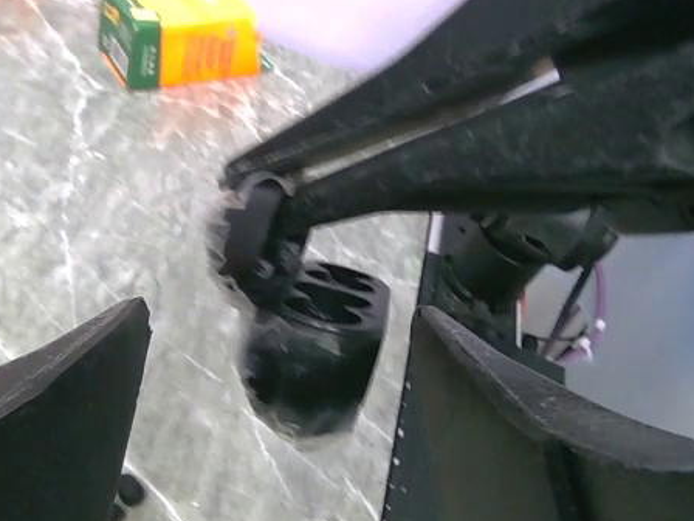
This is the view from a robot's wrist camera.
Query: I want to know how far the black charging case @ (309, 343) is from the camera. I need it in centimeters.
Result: 10.0 centimeters.
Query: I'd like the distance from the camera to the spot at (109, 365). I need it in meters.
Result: 0.119 meters.
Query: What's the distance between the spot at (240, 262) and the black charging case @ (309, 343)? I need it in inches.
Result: 0.7 inches.
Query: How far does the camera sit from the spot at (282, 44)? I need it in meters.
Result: 0.706 meters.
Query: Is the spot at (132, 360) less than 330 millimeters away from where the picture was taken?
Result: Yes.
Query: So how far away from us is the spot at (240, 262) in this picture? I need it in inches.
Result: 4.0 inches.
